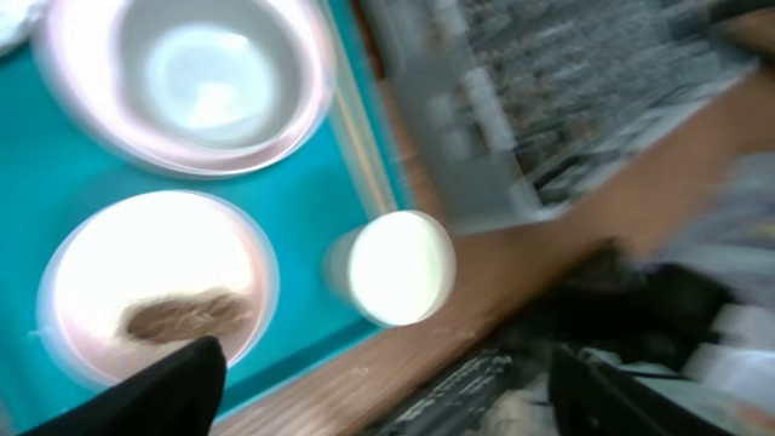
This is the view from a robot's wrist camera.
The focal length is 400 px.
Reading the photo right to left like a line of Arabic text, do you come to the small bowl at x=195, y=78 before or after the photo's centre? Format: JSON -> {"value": "after"}
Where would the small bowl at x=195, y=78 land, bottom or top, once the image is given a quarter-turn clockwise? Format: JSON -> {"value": "top"}
